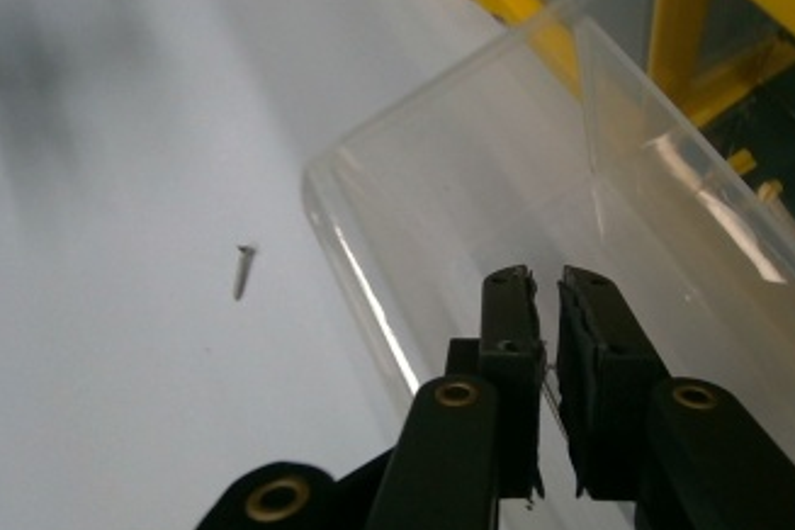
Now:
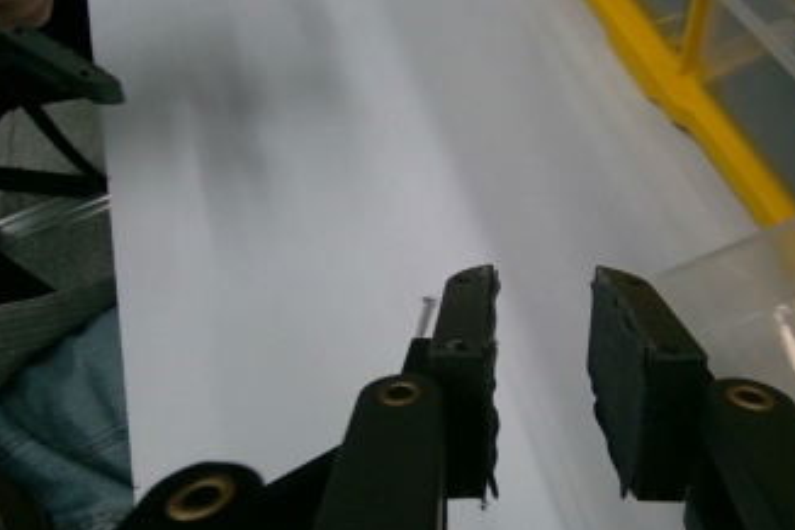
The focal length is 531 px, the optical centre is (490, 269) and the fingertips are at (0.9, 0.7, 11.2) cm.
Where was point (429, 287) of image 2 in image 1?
[247, 234]
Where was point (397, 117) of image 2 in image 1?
[207, 62]
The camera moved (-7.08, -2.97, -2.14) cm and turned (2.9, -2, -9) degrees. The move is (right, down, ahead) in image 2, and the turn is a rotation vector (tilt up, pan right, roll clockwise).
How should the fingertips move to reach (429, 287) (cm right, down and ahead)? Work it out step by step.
In image 1: (247, 234)
Lens distortion: small
With the camera's turn undone = (247, 234) rotated by (-2.9, 2, 9) degrees = (276, 226)
Shift in x = 276 - 429 = -153 px
Pixels from centre = 276 - 490 = -214 px
Depth = (focal length * move right - pixels from centre * move ahead) / shift = (531 * (-7.08) - (-214) * (-2.14)) / (-153) = (-3759.48 - 457.96) / (-153) = -4217.44 / (-153) = 27.6 cm
Right of the camera = (x - centre x) * depth / focal length = (429 - 490) * 27.6 / 531 = -3.2 cm
Down from the camera = (y - centre y) * depth / focal length = (287 - 269) * 27.6 / 531 = 0.9 cm
Offset = (right, down, depth) - fingertips = (-3.2, 0.9, 27.6) - (0.9, 0.7, 11.2) = (-4.1, 0.2, 16.4) cm
Between the fingers? no
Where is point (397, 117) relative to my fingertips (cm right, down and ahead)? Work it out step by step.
In image 1: (207, 62)
Lens distortion: small
With the camera's turn undone = (207, 62) rotated by (-2.9, 2, 9) degrees = (268, 57)
Shift in x = 268 - 397 = -129 px
Pixels from centre = 268 - 490 = -222 px
Depth = (focal length * move right - pixels from centre * move ahead) / shift = (531 * (-7.08) - (-222) * (-2.14)) / (-129) = (-3759.48 - 475.08) / (-129) = -4234.56 / (-129) = 32.8 cm
Right of the camera = (x - centre x) * depth / focal length = (397 - 490) * 32.8 / 531 = -5.7 cm
Down from the camera = (y - centre y) * depth / focal length = (117 - 269) * 32.8 / 531 = -9.4 cm
Offset = (right, down, depth) - fingertips = (-5.7, -9.4, 32.8) - (0.9, 0.7, 11.2) = (-6.6, -10.1, 21.6) cm
Between the fingers? no
